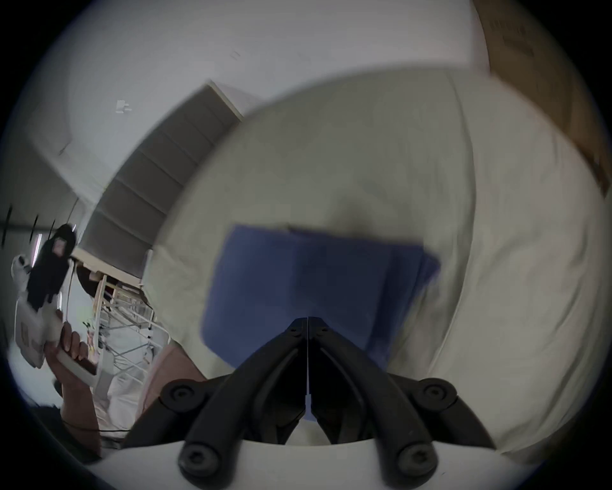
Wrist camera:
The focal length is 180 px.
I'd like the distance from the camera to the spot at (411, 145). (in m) 0.199 m.
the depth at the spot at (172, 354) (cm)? Estimated at 23.3 cm.
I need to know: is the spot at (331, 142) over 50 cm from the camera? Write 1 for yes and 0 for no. 0
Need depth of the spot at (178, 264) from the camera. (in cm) The camera is 38.8 cm from the spot at (178, 264).
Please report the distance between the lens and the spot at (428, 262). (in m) That's 0.138 m.
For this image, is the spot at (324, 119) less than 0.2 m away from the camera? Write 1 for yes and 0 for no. 0
